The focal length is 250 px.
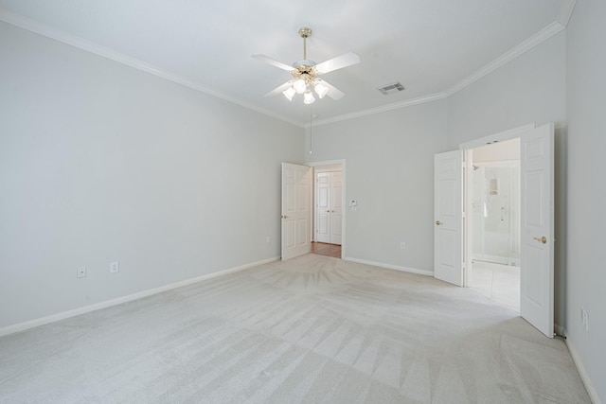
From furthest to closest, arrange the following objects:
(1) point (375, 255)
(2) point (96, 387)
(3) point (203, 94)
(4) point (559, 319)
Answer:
(1) point (375, 255) > (3) point (203, 94) > (4) point (559, 319) > (2) point (96, 387)

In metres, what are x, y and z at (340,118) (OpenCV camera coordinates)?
(0.81, -1.80, 5.48)

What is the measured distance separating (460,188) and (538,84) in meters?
1.56

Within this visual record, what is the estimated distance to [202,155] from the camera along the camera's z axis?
406 centimetres

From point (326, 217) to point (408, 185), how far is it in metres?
3.64

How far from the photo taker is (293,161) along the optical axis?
5852 millimetres

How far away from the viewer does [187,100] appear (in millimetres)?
3861

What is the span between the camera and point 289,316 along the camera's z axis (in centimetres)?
287

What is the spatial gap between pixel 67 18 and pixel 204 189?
94.2 inches

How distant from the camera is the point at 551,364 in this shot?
6.73 ft

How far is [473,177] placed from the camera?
18.5ft

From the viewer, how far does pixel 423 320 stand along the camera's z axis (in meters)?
2.79

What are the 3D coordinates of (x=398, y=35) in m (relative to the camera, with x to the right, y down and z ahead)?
(1.03, -1.80, 2.73)

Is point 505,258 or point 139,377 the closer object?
point 139,377

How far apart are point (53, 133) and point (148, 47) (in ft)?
4.60

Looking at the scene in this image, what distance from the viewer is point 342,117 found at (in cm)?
545

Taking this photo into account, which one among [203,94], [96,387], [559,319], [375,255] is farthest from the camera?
[375,255]

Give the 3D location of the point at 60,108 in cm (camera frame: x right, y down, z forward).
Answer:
(-263, -102, 274)

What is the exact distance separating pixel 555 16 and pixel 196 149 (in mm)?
4477

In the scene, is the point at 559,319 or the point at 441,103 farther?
the point at 441,103

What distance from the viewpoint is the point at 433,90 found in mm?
4141

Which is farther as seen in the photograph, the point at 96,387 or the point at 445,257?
the point at 445,257

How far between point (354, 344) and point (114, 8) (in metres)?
3.83
